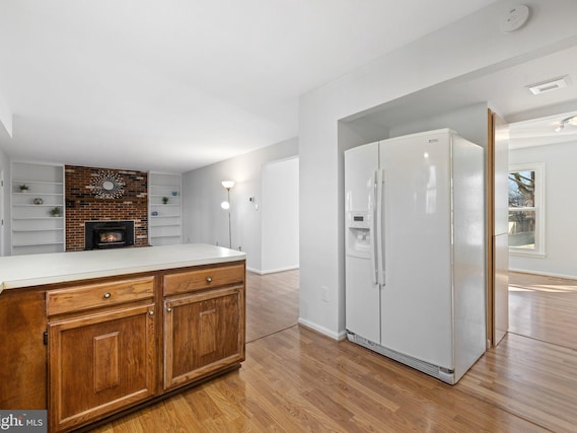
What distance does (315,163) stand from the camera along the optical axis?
2.93 meters

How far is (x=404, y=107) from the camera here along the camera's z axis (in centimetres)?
268

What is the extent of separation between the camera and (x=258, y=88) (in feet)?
9.42

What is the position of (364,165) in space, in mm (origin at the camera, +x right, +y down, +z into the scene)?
(646, -428, 2412)

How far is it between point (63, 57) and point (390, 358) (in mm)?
3518

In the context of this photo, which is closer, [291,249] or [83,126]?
[83,126]

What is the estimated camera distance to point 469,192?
7.11ft

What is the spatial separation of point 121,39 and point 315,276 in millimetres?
2490

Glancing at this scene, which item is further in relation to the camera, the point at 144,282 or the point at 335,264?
the point at 335,264

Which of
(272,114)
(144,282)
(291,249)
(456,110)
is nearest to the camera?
(144,282)

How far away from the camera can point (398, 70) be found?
2.16 m

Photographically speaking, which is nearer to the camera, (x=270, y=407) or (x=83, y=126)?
(x=270, y=407)

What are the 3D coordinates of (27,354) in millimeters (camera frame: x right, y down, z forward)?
(-1226, 651, 1423)

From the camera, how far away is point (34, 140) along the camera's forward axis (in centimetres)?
488

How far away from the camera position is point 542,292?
13.2 feet

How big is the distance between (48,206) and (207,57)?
23.2 feet

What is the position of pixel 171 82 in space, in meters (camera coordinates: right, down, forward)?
(-1.08, -1.25, 2.76)

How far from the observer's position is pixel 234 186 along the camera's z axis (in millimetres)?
6353

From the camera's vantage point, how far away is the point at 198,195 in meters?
7.90

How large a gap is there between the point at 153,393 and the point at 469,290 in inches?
89.7

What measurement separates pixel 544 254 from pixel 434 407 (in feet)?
16.3

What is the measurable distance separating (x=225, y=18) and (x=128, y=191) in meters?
7.41

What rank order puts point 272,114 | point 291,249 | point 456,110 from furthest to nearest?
point 291,249 > point 272,114 > point 456,110
